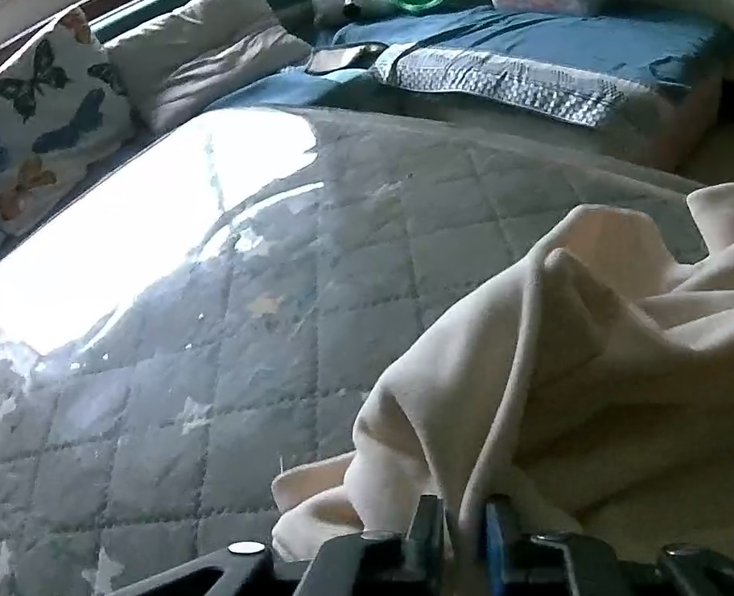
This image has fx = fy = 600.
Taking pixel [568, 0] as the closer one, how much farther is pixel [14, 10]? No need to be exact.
Around 0.4 m deeper.
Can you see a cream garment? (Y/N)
Y
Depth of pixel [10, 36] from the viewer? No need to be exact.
That's 2.0 m.
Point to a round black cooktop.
The camera can't see the round black cooktop from here.
